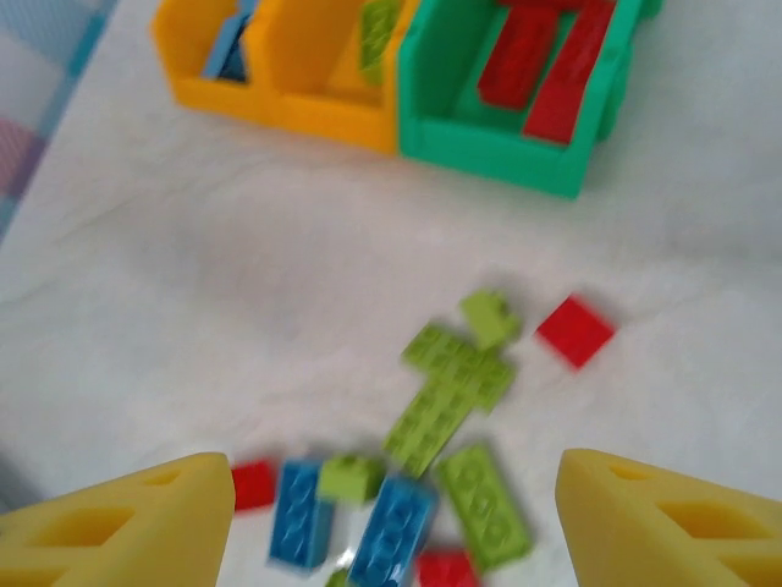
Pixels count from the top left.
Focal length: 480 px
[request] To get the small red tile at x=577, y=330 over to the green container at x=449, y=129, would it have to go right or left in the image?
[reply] left
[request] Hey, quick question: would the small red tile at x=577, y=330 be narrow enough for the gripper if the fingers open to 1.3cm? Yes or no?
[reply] no
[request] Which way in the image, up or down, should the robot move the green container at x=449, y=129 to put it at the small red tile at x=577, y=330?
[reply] down
